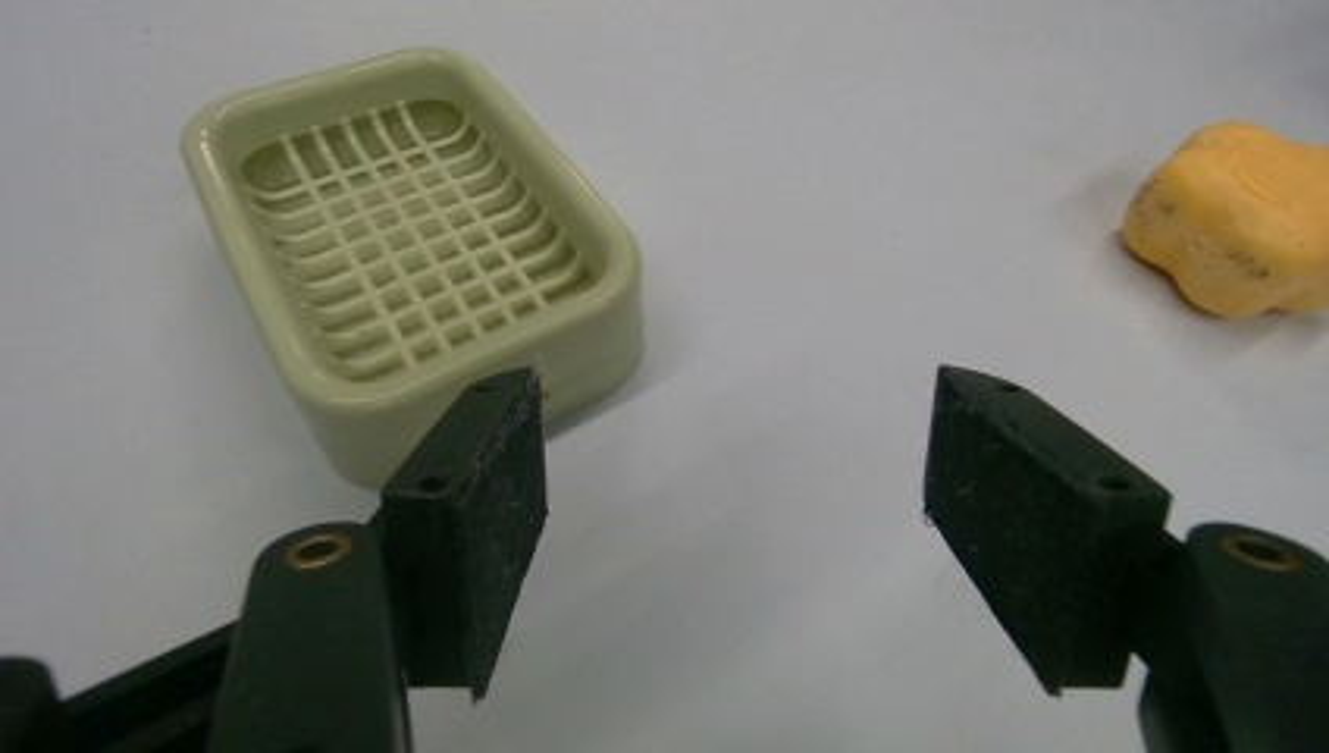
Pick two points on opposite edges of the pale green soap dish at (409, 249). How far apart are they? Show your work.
Real size ≈ 8.3 cm
Edge pixels: (259, 321), (576, 170)
Size in pixels = √((576 − 259)² + (321 − 170)²) = 351 px
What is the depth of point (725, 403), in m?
0.178
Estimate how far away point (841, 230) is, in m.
0.219
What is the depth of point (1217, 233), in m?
0.193
